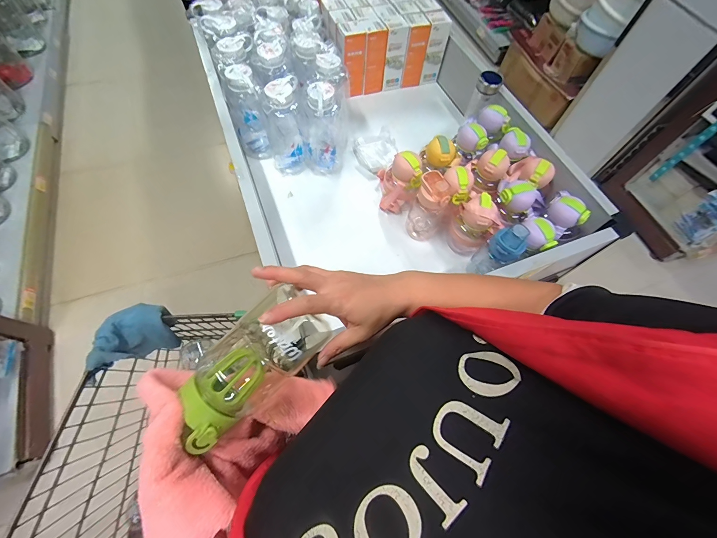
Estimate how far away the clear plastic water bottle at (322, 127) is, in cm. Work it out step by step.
Opposite edges: (323, 81), (328, 174)
Physical size: about 25.1 cm
Size in the image = sqrt((328 - 323)^2 + (174 - 81)^2) = 93 px
Focal length: about 310 px
Depth = focal length * physical size / size in the image = 310 * 25.1 / 93 = 83.7 cm
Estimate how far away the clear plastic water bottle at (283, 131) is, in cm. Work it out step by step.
Opposite edges: (278, 78), (289, 174)
Physical size: about 26.0 cm
Size in the image = sqrt((289 - 278)^2 + (174 - 78)^2) = 97 px
Depth = focal length * physical size / size in the image = 310 * 26.0 / 97 = 83.1 cm
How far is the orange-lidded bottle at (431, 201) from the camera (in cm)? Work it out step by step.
Opposite edges: (441, 173), (415, 240)
Physical size: about 17.8 cm
Size in the image = sqrt((441 - 415)^2 + (240 - 173)^2) = 72 px
Depth = focal length * physical size / size in the image = 310 * 17.8 / 72 = 76.6 cm
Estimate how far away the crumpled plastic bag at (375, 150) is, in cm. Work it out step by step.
Opposite edges: (355, 158), (395, 142)
Physical size: about 13.1 cm
Size in the image = sqrt((395 - 355)^2 + (158 - 142)^2) = 43 px
Depth = focal length * physical size / size in the image = 310 * 13.1 / 43 = 94.4 cm
